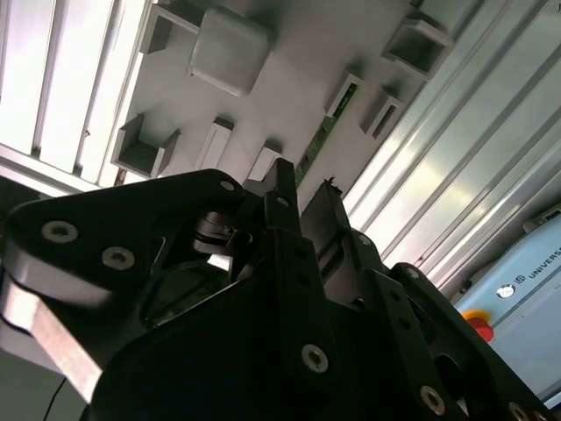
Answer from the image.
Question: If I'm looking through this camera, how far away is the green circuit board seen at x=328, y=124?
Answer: 29.2 cm

